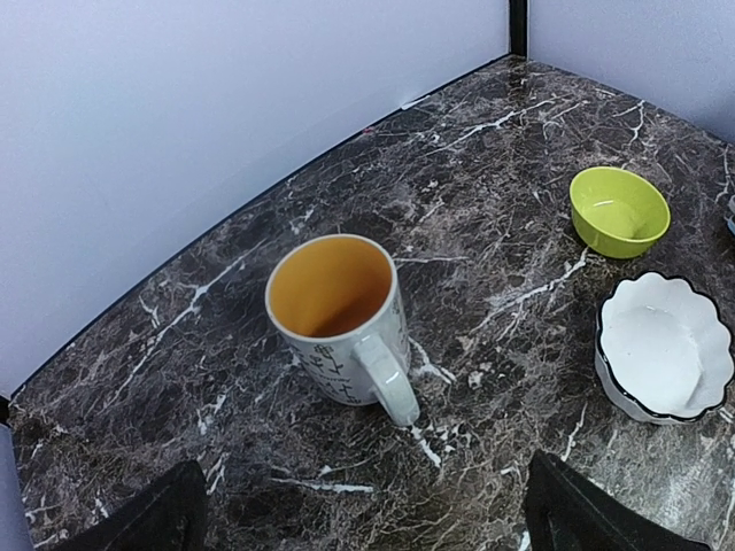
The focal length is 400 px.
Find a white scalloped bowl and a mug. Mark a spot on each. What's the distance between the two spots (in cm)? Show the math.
White scalloped bowl: at (662, 358), depth ≈ 27.5 cm
Mug: at (333, 293), depth ≈ 30.3 cm
Gap across the image ≈ 29.7 cm
Depth gap = 30.3 − 27.5 = 2.8 cm
Straight-line distance = √(gap across the image² + depth gap²) = √(29.7² + 2.8²) = 29.8 cm
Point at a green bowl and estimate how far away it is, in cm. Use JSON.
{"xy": [621, 215], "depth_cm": 36.6}
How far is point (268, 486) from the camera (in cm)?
28.8
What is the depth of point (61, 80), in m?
0.304
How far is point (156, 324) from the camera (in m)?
0.423
